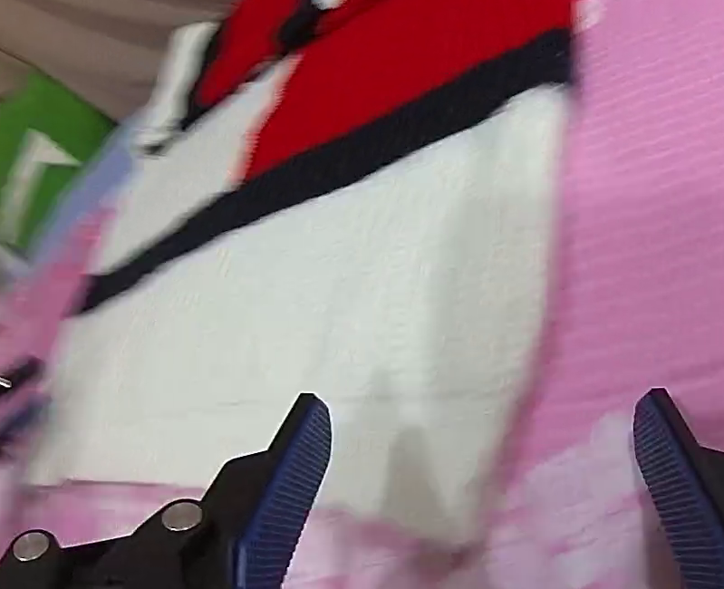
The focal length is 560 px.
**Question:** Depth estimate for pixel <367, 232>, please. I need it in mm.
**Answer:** about 225 mm

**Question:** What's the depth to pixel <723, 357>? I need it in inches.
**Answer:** about 4.3 in

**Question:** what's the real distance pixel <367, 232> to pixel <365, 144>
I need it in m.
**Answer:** about 0.058 m

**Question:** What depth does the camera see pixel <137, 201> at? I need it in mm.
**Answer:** about 490 mm

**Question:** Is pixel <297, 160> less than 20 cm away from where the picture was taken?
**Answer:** nope

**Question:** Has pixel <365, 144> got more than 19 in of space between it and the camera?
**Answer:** nope

